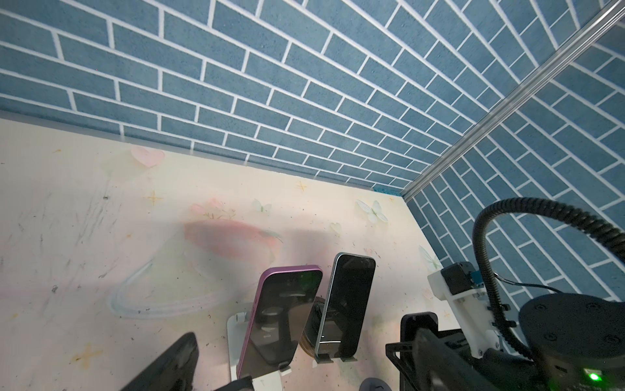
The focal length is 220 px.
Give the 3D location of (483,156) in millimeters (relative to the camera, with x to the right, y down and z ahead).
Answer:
(528, -146, 649)

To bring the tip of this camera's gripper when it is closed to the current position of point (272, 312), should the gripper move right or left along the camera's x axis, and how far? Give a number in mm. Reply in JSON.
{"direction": "left", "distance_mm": 34}

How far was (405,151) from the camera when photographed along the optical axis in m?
0.662

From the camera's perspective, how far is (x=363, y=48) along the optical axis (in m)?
0.408

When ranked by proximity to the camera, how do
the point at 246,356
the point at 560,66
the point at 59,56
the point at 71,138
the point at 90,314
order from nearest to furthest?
the point at 246,356 < the point at 90,314 < the point at 59,56 < the point at 71,138 < the point at 560,66

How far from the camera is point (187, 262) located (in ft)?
1.108

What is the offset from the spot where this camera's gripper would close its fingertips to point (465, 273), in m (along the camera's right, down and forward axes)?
(0.164, 0.011, 0.129)

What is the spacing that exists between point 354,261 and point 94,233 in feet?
1.195

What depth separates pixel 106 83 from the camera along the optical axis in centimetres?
35.7

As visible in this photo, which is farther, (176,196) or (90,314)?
(176,196)

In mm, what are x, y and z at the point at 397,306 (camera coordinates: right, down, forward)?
(211, 206, 499)

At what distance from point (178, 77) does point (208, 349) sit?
404 millimetres

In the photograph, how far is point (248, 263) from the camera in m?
0.384

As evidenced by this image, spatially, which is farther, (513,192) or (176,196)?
(513,192)

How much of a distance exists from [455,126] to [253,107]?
1.883ft

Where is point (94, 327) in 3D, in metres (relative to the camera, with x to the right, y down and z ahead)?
(-0.244, 0.126, 0.251)

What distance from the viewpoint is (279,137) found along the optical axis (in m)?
0.518

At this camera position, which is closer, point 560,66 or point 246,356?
point 246,356

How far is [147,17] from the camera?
310 mm

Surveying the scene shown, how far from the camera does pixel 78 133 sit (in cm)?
38.4

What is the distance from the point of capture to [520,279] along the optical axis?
1.890 feet

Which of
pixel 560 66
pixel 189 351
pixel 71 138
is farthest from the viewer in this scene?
pixel 560 66

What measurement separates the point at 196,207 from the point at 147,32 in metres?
0.255

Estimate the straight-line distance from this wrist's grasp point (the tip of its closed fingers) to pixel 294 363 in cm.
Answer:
28.8

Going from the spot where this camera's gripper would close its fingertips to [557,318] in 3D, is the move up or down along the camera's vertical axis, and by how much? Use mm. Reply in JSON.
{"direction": "down", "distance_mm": 22}

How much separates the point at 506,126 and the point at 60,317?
96.4cm

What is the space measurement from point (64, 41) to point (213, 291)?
393 millimetres
